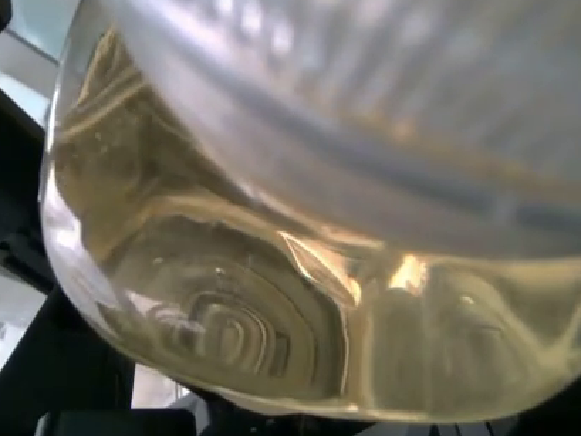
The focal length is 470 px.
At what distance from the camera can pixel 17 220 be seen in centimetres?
24.9

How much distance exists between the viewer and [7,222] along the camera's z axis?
247 mm

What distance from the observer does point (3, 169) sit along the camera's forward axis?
23.4 cm

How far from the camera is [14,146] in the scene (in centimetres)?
23.5
